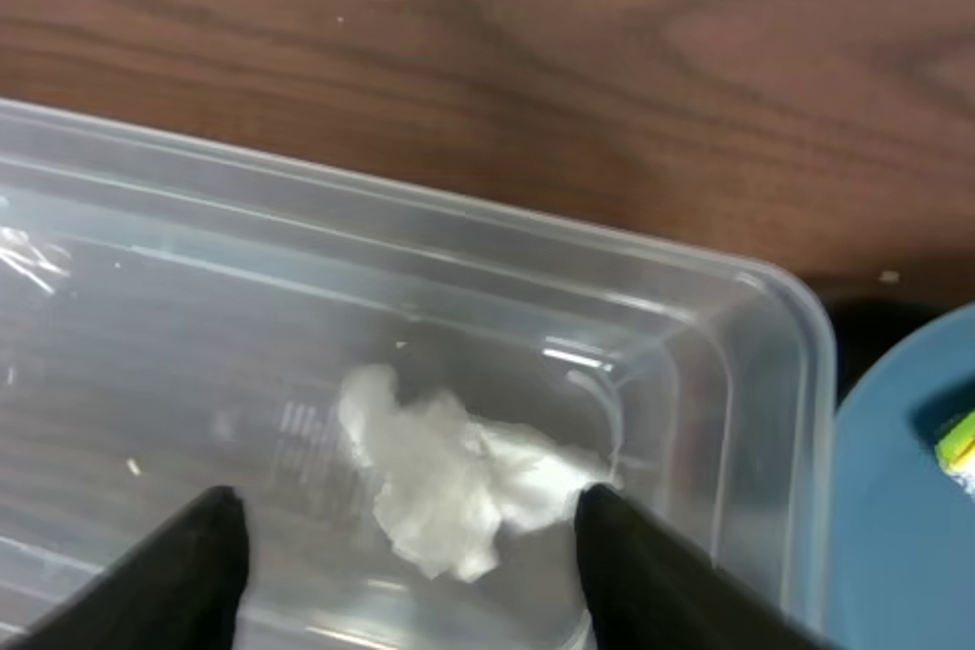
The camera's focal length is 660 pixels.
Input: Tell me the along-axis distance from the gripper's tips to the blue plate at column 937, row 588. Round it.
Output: Approximately 3 in.
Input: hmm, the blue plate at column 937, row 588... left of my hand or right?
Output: For the blue plate at column 937, row 588, it's right.
